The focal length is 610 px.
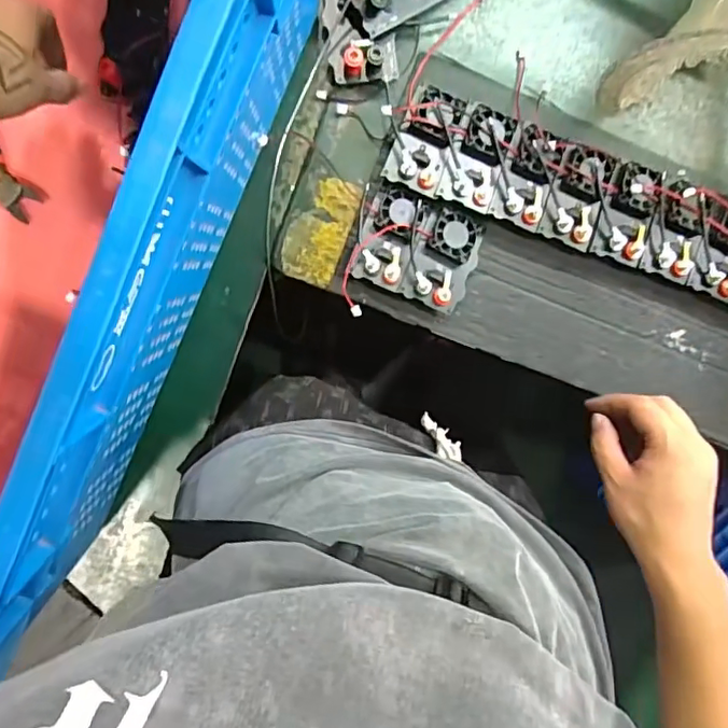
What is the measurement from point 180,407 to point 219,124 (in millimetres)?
309

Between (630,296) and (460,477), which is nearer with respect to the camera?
(460,477)

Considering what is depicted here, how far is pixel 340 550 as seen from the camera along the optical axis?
14.15 inches

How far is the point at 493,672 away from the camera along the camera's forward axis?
313 mm

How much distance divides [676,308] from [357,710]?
1.579ft

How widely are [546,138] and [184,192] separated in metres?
0.346

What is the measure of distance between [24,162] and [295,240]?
23.4 centimetres

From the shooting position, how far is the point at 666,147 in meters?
0.558

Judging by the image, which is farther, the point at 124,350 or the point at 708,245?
the point at 708,245

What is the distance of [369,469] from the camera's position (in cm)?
43.2

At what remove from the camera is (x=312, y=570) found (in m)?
0.321

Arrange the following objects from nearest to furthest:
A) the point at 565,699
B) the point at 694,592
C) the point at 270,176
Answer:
the point at 565,699
the point at 694,592
the point at 270,176

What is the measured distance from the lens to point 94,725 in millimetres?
178

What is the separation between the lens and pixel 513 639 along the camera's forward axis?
0.321 metres

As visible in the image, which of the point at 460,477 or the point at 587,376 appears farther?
the point at 587,376

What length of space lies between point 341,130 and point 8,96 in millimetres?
271

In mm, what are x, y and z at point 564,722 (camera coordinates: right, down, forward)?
(106, 189, 322)

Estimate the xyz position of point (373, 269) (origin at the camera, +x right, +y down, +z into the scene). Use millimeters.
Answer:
(8, -82, 531)

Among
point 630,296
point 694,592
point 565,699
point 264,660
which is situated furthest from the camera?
point 630,296

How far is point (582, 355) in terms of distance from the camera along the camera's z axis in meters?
0.590

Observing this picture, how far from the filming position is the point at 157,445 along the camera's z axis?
1.886 feet

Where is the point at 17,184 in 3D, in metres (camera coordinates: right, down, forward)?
(-0.291, -0.150, 0.510)

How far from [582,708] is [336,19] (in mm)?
523
